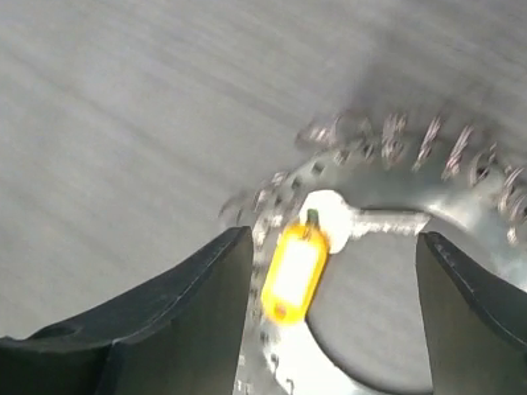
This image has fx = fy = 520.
[request] i need the depth for the yellow tag
[reply] about 21.7 cm
[request] How wide is the yellow tag, so I know how far to open the claw?
[reply] about 2.2 cm
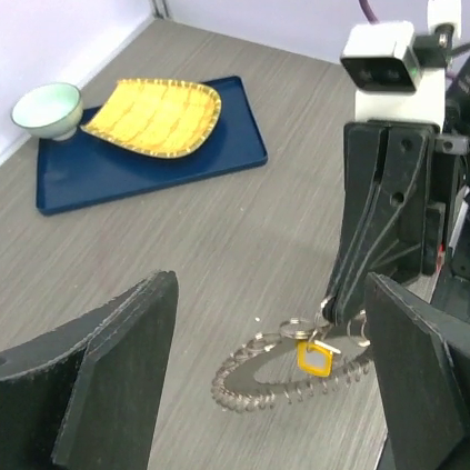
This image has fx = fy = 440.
[request] i need the depth for the small yellow square tag
[reply] about 26.5 cm
[request] How wide is the small yellow square tag, so I know how far to open the claw?
[reply] about 2.2 cm
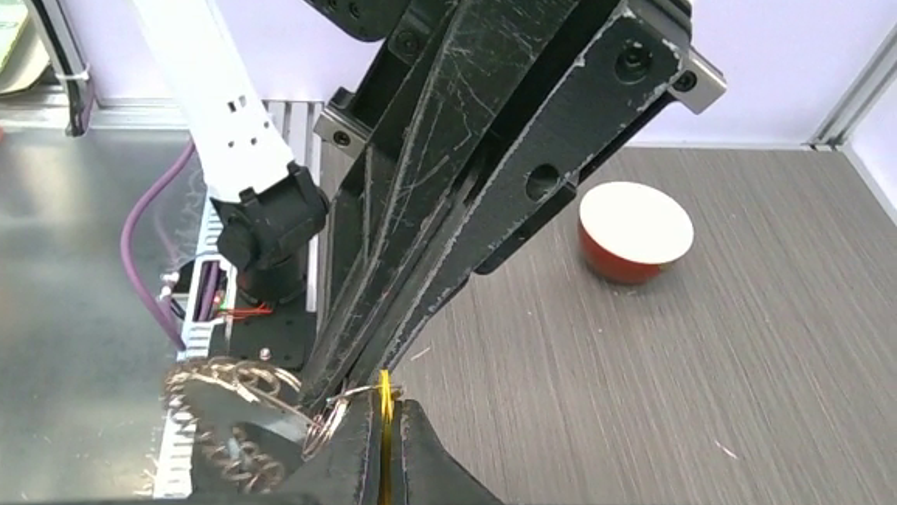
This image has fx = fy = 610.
[request] i need the depth for the red bowl
[reply] about 63.9 cm
[request] How wide is the red bowl, so I know how far to open the claw?
[reply] about 11.6 cm
